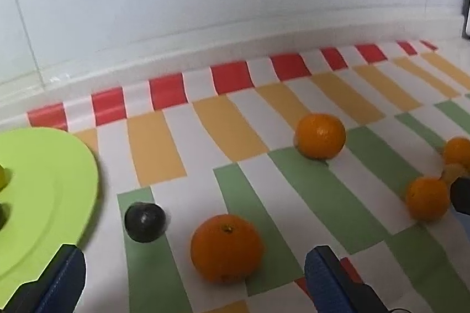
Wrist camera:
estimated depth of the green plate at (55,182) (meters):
0.267
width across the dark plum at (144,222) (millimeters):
30
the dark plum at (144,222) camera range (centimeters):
21.2
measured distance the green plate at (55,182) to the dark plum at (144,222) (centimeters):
10.3
